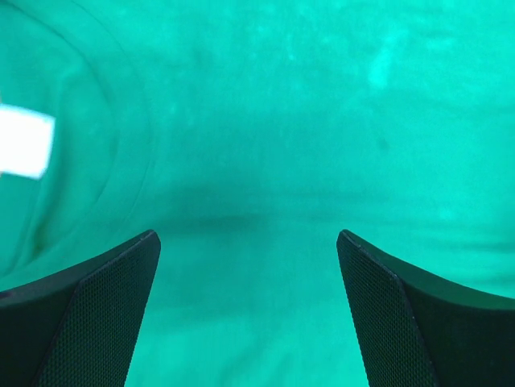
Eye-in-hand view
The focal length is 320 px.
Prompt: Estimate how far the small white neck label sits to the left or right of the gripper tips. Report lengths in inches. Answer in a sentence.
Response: For the fingers to line up with the small white neck label, the hand should shift 5.0 inches left.

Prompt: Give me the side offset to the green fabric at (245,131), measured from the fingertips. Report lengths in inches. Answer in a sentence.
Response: Centering the tool tip on the green fabric calls for a sideways translation of 0.1 inches left.

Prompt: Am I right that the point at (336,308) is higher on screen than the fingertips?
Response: No.

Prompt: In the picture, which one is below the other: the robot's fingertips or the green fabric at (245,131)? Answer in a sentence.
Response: The robot's fingertips appear below the green fabric at (245,131) in the picture.

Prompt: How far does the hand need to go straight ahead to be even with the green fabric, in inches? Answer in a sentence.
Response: In the pointing direction, the distance still to close between the jaws and the green fabric is 3.1 inches.

